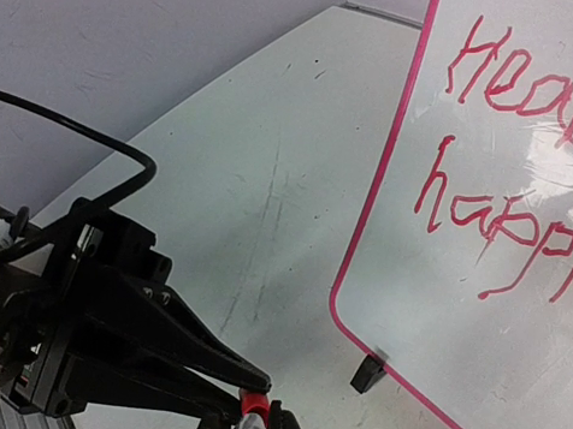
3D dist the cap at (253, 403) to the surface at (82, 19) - 0.561 meters
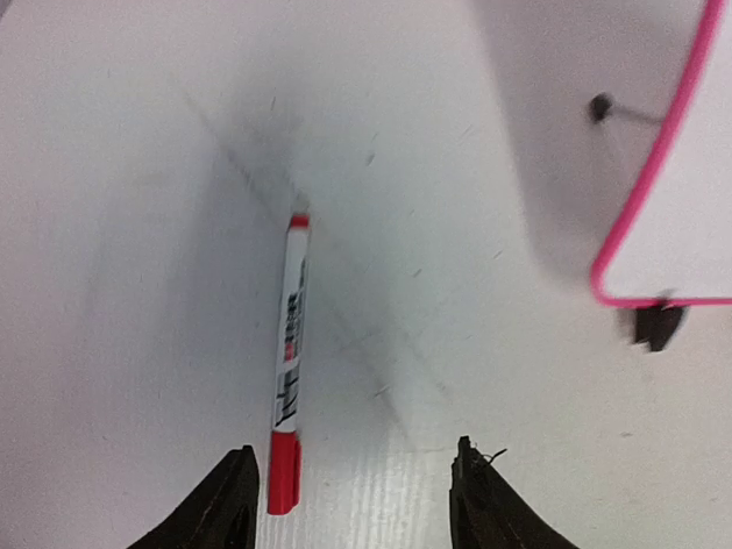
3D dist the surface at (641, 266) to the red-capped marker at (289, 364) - 0.169 meters
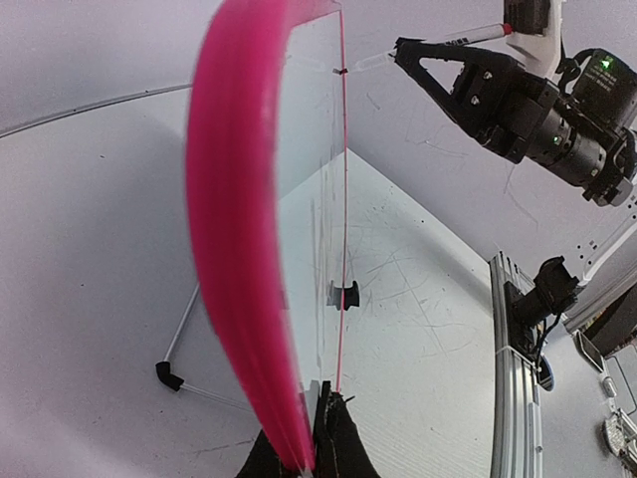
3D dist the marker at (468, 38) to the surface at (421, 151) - 0.505 meters
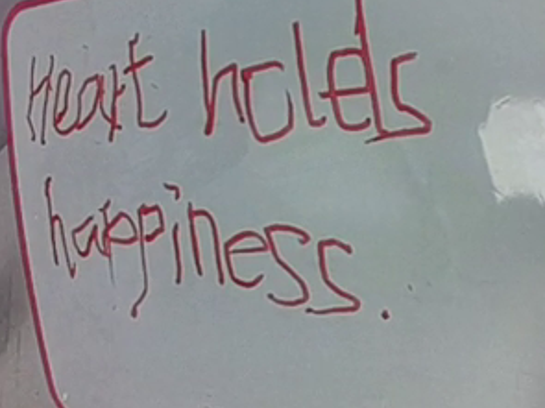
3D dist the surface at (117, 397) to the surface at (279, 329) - 0.142 meters
